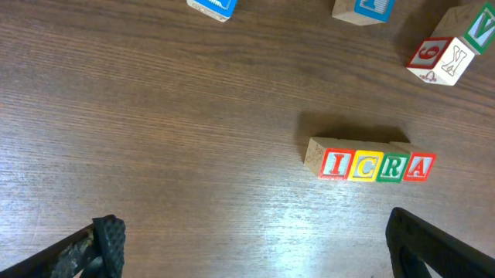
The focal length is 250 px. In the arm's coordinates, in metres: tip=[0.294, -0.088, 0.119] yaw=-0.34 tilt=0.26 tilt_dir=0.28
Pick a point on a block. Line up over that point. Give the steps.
Block: at (442, 58)
Spot straight below the gripper: (215, 133)
Offset right in the picture ≈ 0.187 m
Offset up in the picture ≈ 0.064 m
Picture right, in the arm's axes = (cos(yaw), sin(yaw)) = (cos(-0.34), sin(-0.34)) = (0.943, -0.333)
Picture up, in the arm's axes = (-sin(yaw), cos(yaw)) = (0.333, 0.943)
Move = offset right · picture right + offset up · picture up = 0.187 · (0.943, -0.333) + 0.064 · (0.333, 0.943) = (0.198, -0.002) m
New position = tip + move = (0.294, -0.088) + (0.198, -0.002) = (0.492, -0.090) m
Distance to move = √(0.198² + (-0.002)²) = 0.198 m
Lined up to begin with (within 0.02 m)? 0.198 ≥ 0.02, so no
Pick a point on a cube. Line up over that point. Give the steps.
Cube: at (360, 11)
Spot straight below the gripper: (215, 133)
Offset right in the picture ≈ 0.103 m
Offset up in the picture ≈ 0.095 m
Picture right, in the arm's axes = (cos(yaw), sin(yaw)) = (cos(-0.34), sin(-0.34)) = (0.943, -0.333)
Picture up, in the arm's axes = (-sin(yaw), cos(yaw)) = (0.333, 0.943)
Move = offset right · picture right + offset up · picture up = 0.103 · (0.943, -0.333) + 0.095 · (0.333, 0.943) = (0.129, 0.055) m
New position = tip + move = (0.294, -0.088) + (0.129, 0.055) = (0.423, -0.033) m
Distance to move = √(0.129² + 0.055²) = 0.140 m
Lined up to begin with (within 0.02 m)? 0.140 ≥ 0.02, so no
